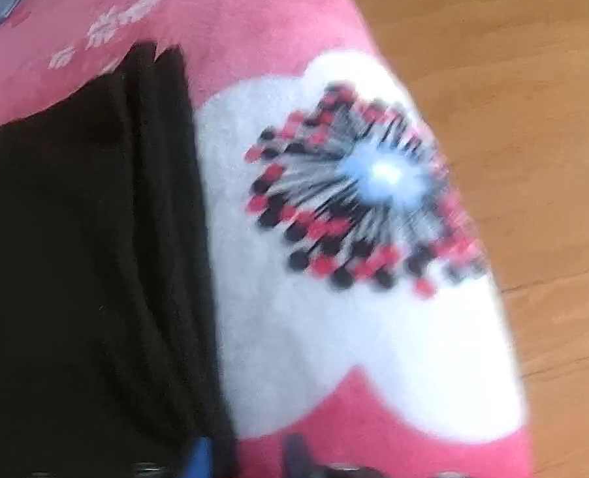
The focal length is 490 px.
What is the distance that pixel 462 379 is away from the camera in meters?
0.177

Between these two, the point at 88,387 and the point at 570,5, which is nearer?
the point at 88,387

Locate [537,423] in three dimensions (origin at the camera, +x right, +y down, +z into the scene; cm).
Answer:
(32.9, 22.9, 54.9)

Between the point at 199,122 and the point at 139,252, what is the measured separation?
0.093 meters

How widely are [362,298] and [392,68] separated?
3.032 ft

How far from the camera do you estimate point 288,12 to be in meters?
0.328

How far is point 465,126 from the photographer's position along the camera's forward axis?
86.0cm

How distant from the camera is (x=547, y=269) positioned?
664 mm

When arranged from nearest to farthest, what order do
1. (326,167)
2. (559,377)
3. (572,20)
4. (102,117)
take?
(326,167), (102,117), (559,377), (572,20)

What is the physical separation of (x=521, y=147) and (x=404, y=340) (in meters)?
0.751

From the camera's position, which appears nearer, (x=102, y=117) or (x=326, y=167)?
(x=326, y=167)

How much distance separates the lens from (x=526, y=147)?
796 millimetres

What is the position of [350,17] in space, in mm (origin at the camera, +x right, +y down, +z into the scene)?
(47, -177, 353)

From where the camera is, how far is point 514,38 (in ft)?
3.165

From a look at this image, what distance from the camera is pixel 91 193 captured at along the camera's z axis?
0.261 meters

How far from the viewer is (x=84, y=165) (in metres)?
0.277

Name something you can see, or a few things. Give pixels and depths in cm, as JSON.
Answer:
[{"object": "garment", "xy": [54, 304], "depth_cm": 22.6}]

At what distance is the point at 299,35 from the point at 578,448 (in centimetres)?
58.1
